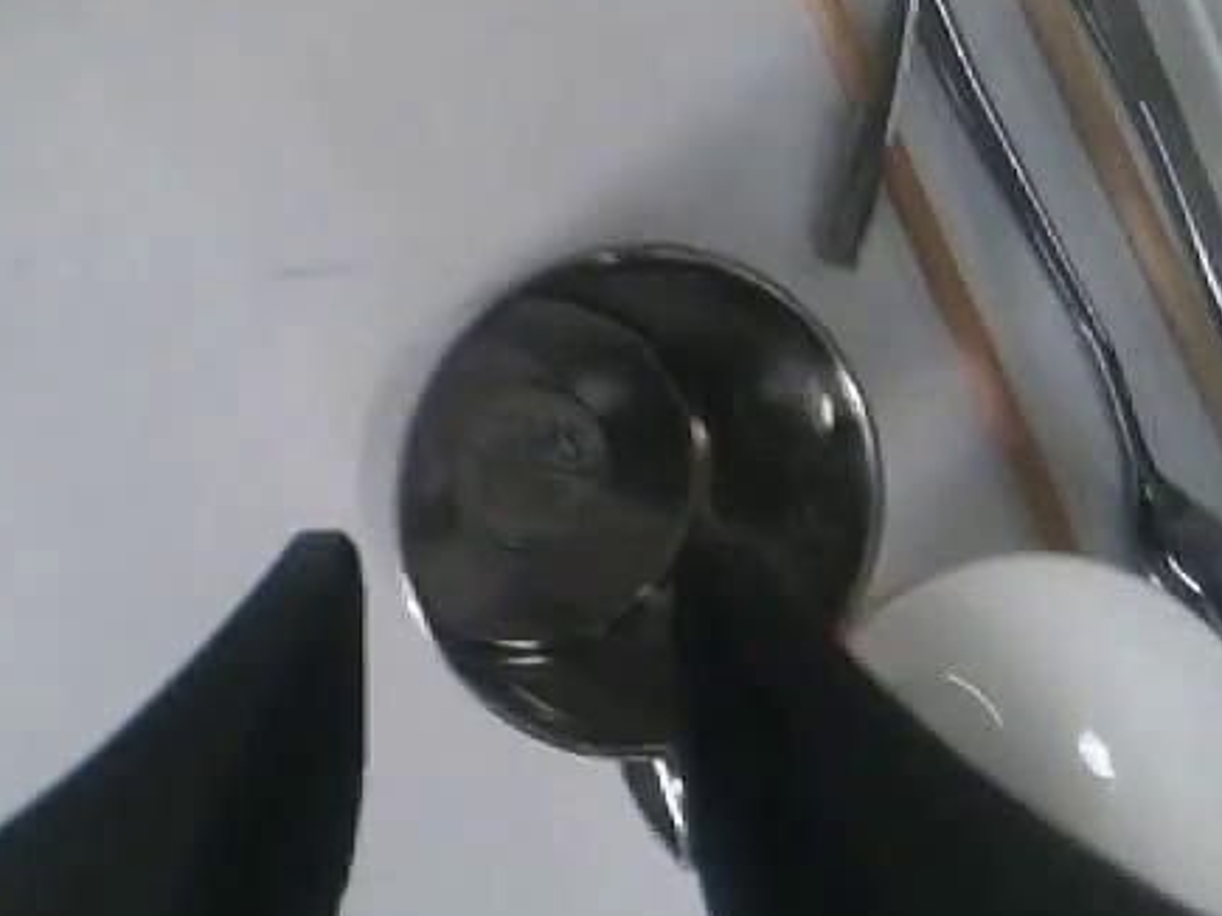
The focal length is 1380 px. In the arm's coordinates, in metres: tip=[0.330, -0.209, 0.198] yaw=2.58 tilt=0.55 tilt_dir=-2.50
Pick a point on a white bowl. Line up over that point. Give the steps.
White bowl: at (1105, 706)
Where the gripper would land: (332, 535)
Offset right in the picture ≈ 0.154 m
Offset up in the picture ≈ -0.033 m
Picture right, in the arm's axes = (cos(yaw), sin(yaw)) = (cos(2.58), sin(2.58)) = (-0.846, 0.533)
Picture up, in the arm's axes = (-sin(yaw), cos(yaw)) = (-0.533, -0.846)
Move = offset right · picture right + offset up · picture up = 0.154 · (-0.846, 0.533) + (-0.033) · (-0.533, -0.846) = (-0.113, 0.110) m
New position = tip + move = (0.330, -0.209) + (-0.113, 0.110) = (0.217, -0.099) m
Length of the move = √((-0.113)² + 0.110²) = 0.158 m
Lined up already (within 0.02 m)? 0.158 ≥ 0.02, so no
